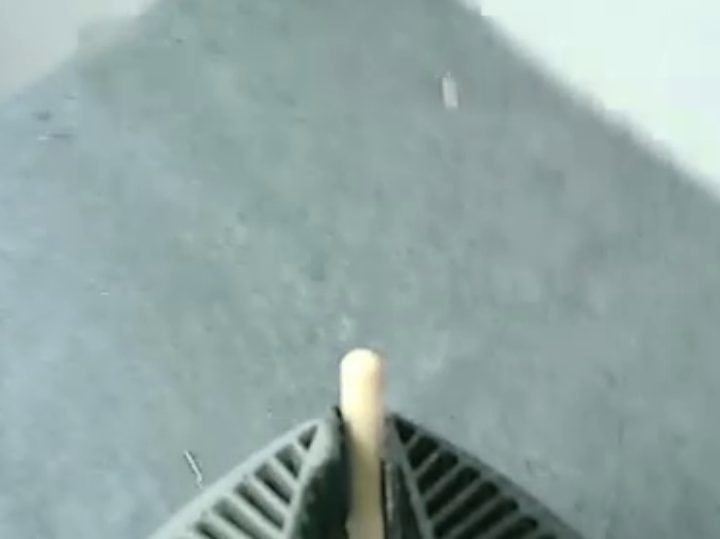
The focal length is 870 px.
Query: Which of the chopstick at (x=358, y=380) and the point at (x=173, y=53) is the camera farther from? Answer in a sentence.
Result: Of the chopstick at (x=358, y=380) and the point at (x=173, y=53), the more distant from the viewpoint is the point at (x=173, y=53).
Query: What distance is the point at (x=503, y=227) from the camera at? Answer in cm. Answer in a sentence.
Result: In this image, the depth of the point at (x=503, y=227) is roughly 40.8 centimetres.
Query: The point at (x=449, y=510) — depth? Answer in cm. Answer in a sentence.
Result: The point at (x=449, y=510) lies at roughly 10.3 centimetres from the camera.
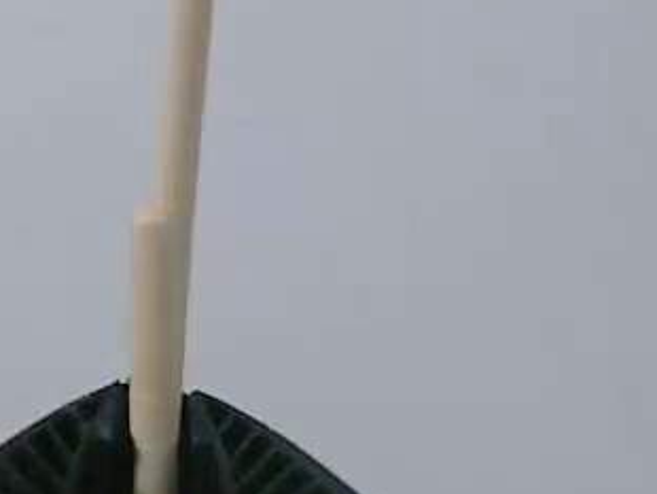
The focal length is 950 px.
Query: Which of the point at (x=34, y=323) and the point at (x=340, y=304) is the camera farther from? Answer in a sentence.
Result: Of the point at (x=34, y=323) and the point at (x=340, y=304), the more distant from the viewpoint is the point at (x=34, y=323).
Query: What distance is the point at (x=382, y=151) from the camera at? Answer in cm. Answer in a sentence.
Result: In this image, the depth of the point at (x=382, y=151) is roughly 37.0 centimetres.
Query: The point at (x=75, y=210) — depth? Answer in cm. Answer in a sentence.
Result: The point at (x=75, y=210) lies at roughly 43.6 centimetres from the camera.
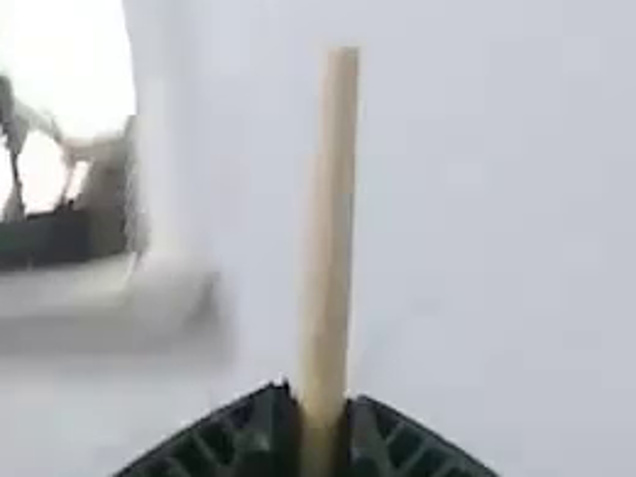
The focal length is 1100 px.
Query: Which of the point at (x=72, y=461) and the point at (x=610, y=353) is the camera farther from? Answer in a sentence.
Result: Of the point at (x=72, y=461) and the point at (x=610, y=353), the more distant from the viewpoint is the point at (x=72, y=461).
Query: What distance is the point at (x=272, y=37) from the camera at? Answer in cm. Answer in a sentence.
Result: In this image, the depth of the point at (x=272, y=37) is roughly 65.4 centimetres.
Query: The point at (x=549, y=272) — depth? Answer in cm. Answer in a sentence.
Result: The point at (x=549, y=272) lies at roughly 53.3 centimetres from the camera.
